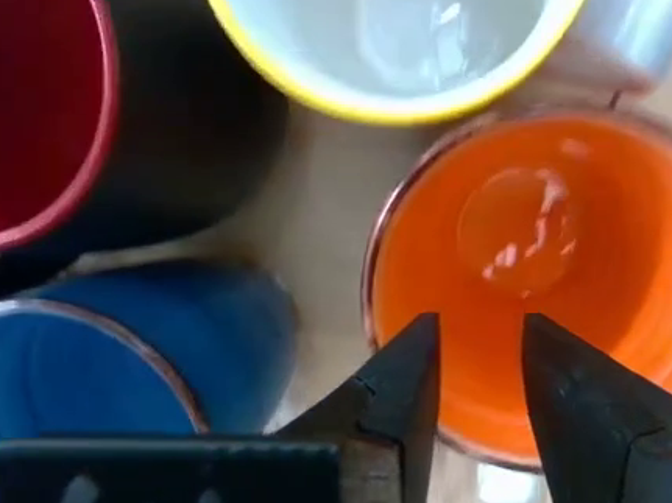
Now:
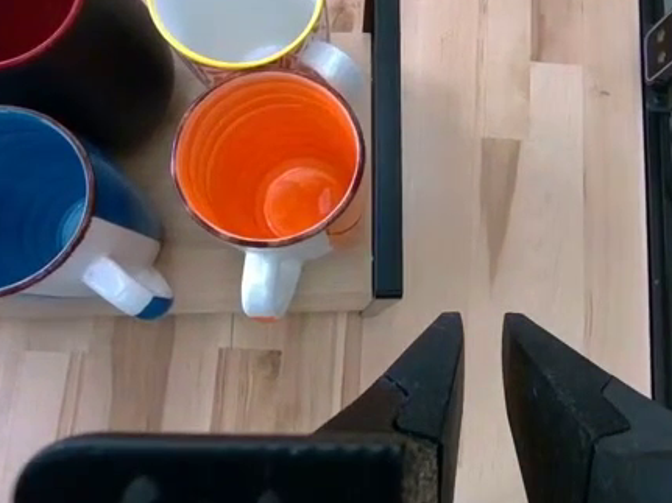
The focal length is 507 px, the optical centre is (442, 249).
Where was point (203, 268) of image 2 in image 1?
[359, 364]
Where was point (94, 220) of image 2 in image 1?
hidden
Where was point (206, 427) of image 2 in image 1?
hidden
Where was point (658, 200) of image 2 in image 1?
out of view
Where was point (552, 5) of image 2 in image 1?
out of view
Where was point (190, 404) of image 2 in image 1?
hidden
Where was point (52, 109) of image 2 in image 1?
[116, 238]
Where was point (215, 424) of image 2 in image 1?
hidden
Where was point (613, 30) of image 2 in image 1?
out of view
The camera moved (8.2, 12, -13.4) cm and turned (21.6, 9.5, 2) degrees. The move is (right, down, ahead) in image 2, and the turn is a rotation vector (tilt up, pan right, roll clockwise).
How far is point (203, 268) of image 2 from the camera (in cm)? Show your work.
Match in image 1: (359, 364)
Lens distortion: small
Without the rotation = (359, 364) rotated by (-21.6, -9.5, -2) degrees = (253, 614)
Shift in y = 614 - 268 = 346 px
Pixels from centre = 614 - 249 = 365 px
Depth = (focal length · move down - pixels from centre · move ahead) / shift = (507 · 12 - 365 · (-13.4)) / 346 = (6084 - (-4891)) / 346 = 10975 / 346 = 31.7 cm
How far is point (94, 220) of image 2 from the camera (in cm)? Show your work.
Match in image 1: hidden, so can't triangulate
Estimated depth ≈ 22.3 cm
